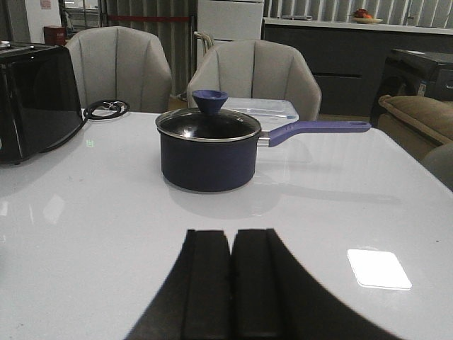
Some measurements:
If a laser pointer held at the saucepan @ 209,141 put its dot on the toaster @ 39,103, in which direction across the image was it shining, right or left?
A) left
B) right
A
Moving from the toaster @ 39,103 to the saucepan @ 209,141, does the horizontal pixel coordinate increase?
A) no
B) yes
B
